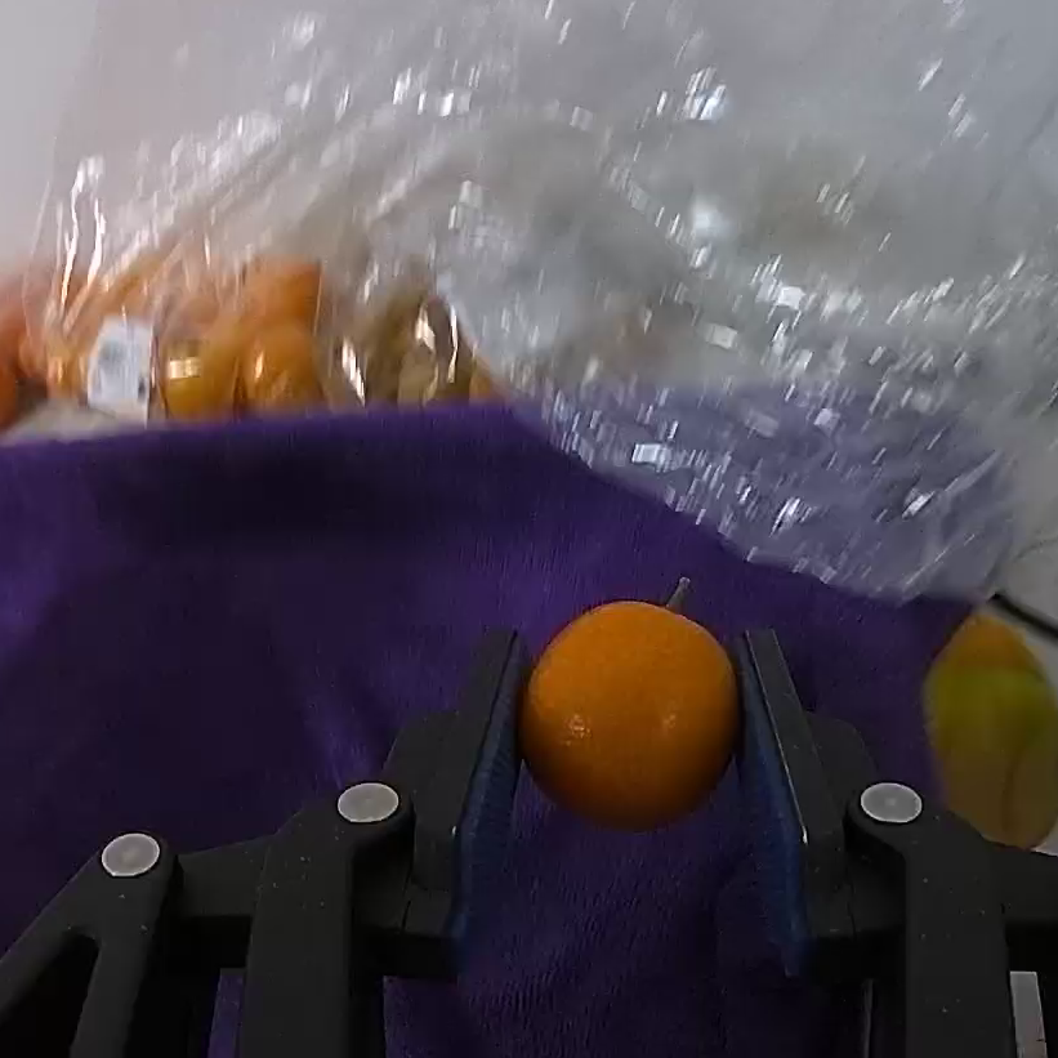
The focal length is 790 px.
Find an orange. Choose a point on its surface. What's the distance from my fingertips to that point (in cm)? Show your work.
Where the fingertips would meet: at (634, 668), depth ≈ 12.9 cm
Orange: at (630, 715), depth ≈ 10.0 cm
Ahead = object depth − fingertip depth = 10.0 − 12.9 = -2.9 cm
Right of the fingertips ≈ -0.1 cm
Down from the fingertips ≈ -0.2 cm
Total distance = √(ahead² + right² + down²) = √((-2.9)² + (-0.1)² + (-0.2)²) = 2.9 cm
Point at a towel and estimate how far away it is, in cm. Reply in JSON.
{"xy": [179, 634], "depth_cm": 19.8}
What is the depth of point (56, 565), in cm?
22.1
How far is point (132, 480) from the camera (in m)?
0.219
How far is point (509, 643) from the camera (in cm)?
11.0
